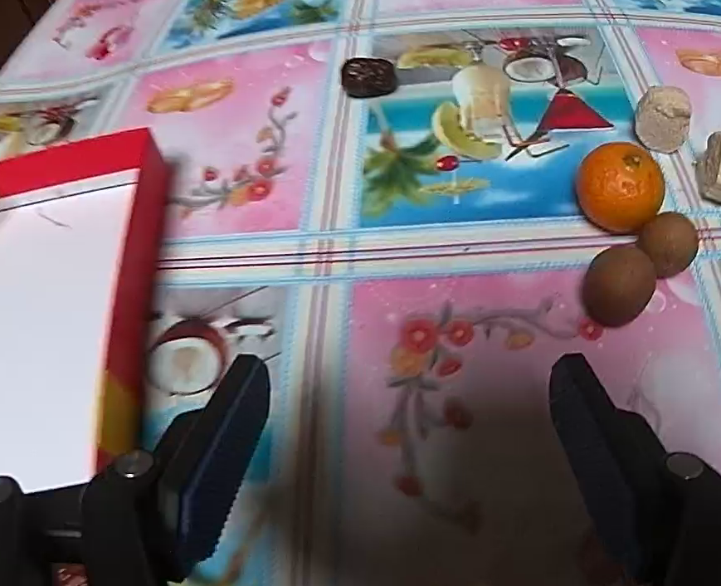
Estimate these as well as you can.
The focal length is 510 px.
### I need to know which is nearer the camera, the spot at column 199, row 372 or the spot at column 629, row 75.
The spot at column 199, row 372

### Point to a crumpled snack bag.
I don't see a crumpled snack bag.

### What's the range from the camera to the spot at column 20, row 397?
16.9 cm

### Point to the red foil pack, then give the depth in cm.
No red foil pack in view, so I can't say.

